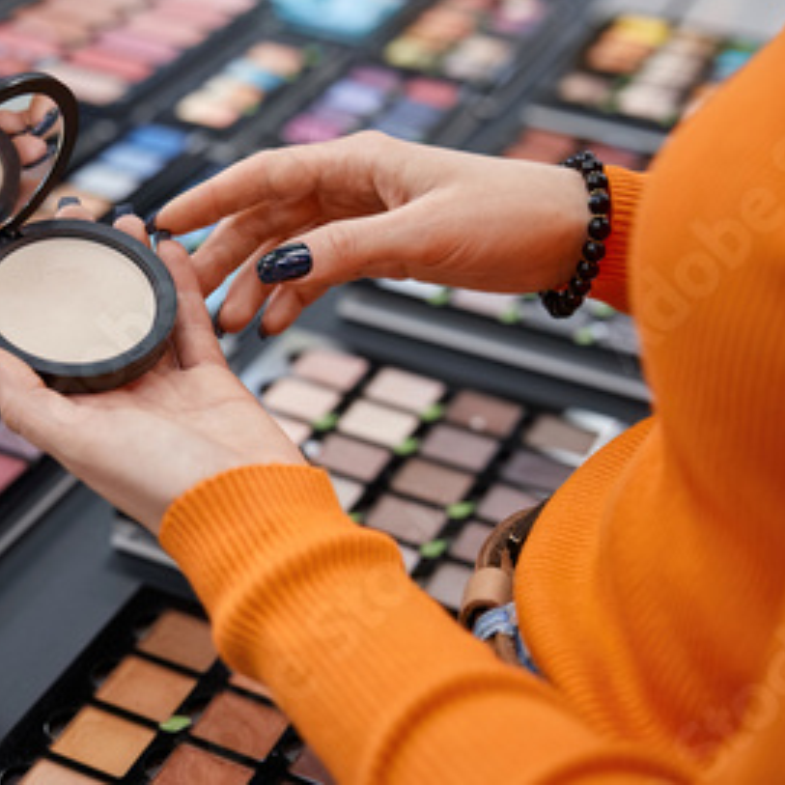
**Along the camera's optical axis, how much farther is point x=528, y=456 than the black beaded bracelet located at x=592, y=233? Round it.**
approx. 0.24 metres

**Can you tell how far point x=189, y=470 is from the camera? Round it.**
approx. 0.71 metres

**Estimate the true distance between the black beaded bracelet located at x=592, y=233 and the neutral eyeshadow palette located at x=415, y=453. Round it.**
approx. 0.26 metres

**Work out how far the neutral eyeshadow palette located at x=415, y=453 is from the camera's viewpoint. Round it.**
approx. 1.06 metres

